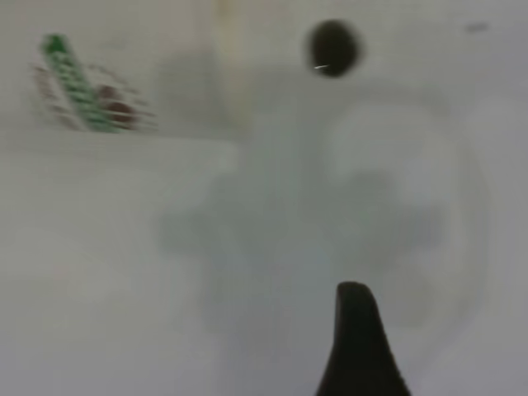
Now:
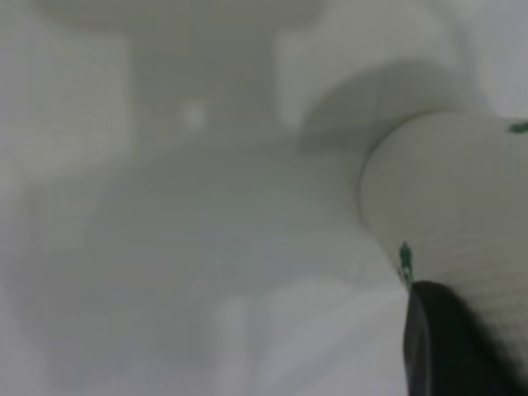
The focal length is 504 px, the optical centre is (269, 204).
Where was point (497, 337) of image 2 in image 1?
on the gripper
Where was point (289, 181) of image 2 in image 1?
[88, 152]
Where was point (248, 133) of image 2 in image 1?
[44, 123]
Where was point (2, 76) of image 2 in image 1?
out of view
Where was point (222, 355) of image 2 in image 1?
[81, 298]
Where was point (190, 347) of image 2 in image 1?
[54, 296]
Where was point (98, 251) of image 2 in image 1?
out of view
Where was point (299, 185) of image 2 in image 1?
[96, 153]
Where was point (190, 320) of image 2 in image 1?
[48, 274]
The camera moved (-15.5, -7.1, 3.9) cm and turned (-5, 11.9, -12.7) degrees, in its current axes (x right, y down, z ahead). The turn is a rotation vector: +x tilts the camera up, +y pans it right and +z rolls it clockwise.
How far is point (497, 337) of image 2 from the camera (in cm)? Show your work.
Same point in image 1: it moves with the camera, so can't triangulate
Depth by eye ≈ 9.9 cm
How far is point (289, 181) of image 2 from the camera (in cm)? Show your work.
Same point in image 1: (88, 152)
Lens distortion: small
Corrected for the turn = (88, 152) rotated by (5, -11.9, 12.7) degrees = (-22, 43)
Shift in x = -22 - 289 = -311 px
Pixels from centre = -22 - 269 = -291 px
Depth = (focal length * move right - pixels from centre * move ahead) / shift = (504 * (-15.5) - (-291) * 3.9) / (-311) = (-7812 - (-1134.9)) / (-311) = -6677.1 / (-311) = 21.5 cm
